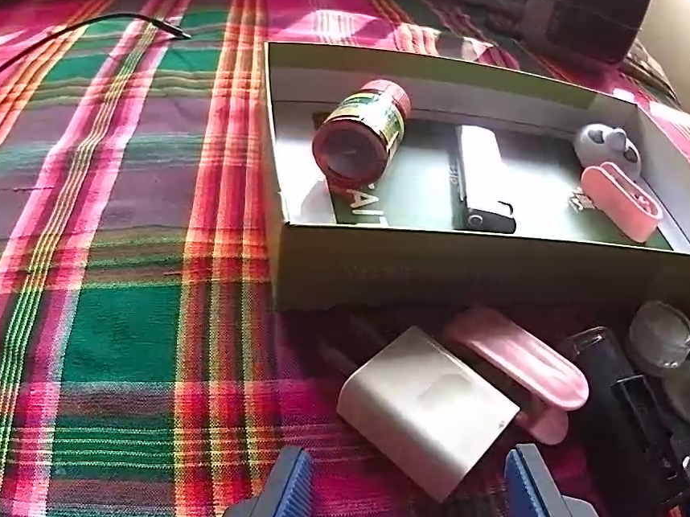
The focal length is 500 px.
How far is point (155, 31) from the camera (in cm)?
26.6
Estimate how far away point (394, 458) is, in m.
0.130
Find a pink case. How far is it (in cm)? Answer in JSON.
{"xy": [532, 358], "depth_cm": 14.4}
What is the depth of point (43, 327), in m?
0.129
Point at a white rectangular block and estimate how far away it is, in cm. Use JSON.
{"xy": [431, 412], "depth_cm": 12.7}
